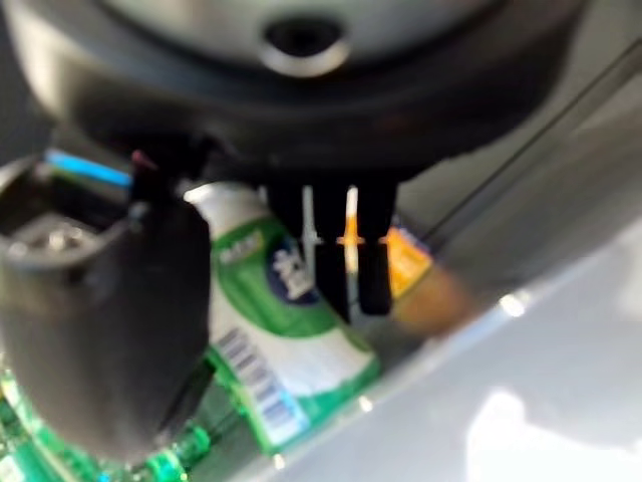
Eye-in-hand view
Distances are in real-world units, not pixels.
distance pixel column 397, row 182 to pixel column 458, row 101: 3.3 centimeters
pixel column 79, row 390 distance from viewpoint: 6.3 centimeters
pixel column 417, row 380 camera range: 7.6 centimeters
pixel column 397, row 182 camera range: 9.8 centimeters
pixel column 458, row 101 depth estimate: 6.7 centimeters
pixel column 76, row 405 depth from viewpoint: 6.5 centimeters
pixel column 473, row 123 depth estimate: 7.4 centimeters
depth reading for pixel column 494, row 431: 6.8 centimeters
